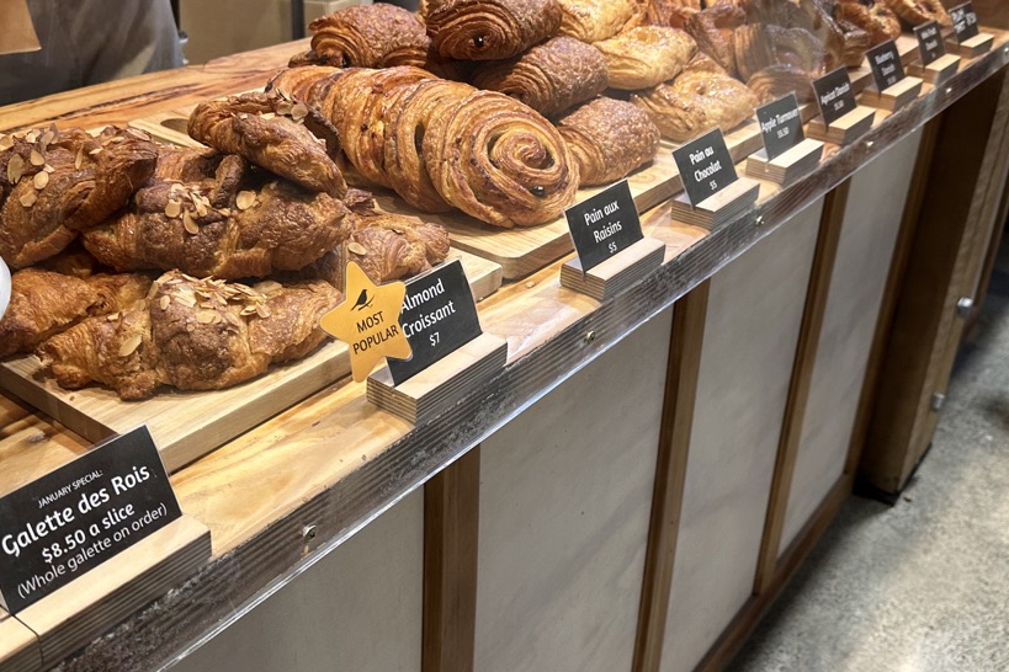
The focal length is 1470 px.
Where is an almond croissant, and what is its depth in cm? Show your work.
Location: (194, 335)
Edge pixels: (44, 363), (338, 300)
Size in the image = sqrt((338 - 44)^2 + (363 - 300)^2) = 301 px
Actual size ≈ 17.0 cm
Depth = focal length * actual size / size in the image = 1470 * 17.0 / 301 = 83.0 cm
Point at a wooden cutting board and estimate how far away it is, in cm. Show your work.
Location: (190, 412)
Edge pixels: (15, 398), (498, 284)
Size in the image = sqrt((498 - 15)^2 + (398 - 284)^2) = 496 px
Actual size ≈ 27.7 cm
Depth = focal length * actual size / size in the image = 1470 * 27.7 / 496 = 82.1 cm
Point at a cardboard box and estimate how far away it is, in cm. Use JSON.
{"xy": [251, 12], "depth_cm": 255.9}
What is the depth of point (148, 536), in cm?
73.1
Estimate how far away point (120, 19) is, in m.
1.432
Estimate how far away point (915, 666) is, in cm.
180.7
